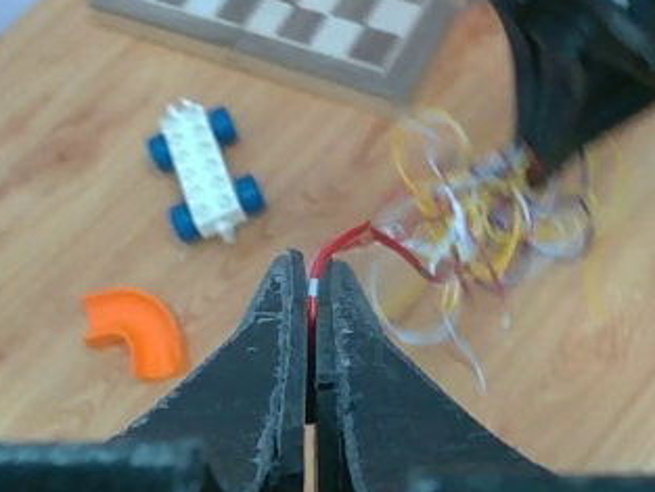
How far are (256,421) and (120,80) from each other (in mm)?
657

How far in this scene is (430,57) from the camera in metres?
0.625

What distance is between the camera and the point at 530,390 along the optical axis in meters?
0.530

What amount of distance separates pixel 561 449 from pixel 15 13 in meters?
0.561

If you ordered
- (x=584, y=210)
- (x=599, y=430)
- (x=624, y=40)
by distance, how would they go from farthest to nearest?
1. (x=584, y=210)
2. (x=599, y=430)
3. (x=624, y=40)

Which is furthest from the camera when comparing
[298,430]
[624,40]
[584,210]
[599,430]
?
[584,210]

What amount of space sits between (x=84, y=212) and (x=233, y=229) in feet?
0.402

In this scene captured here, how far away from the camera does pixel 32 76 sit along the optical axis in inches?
28.53

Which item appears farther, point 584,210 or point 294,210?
point 294,210

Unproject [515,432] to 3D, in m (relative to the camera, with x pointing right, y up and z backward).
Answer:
(0.106, -0.104, -0.520)

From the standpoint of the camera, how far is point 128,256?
0.626m

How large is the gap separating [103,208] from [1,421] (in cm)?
16.0

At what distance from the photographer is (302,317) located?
11.3 cm

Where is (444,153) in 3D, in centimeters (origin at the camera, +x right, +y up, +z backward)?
(7.9, 6.3, -61.3)

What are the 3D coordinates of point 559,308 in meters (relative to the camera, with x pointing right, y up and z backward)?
(0.139, -0.037, -0.548)

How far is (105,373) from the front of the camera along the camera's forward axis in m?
0.588

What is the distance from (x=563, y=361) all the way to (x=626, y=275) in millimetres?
67

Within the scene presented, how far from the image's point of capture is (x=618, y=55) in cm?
34.6

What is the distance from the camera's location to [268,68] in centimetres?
66.2

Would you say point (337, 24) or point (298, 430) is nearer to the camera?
point (298, 430)

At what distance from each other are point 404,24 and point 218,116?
149 millimetres

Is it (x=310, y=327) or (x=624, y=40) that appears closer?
(x=310, y=327)

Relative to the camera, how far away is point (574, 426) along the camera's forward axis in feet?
1.691
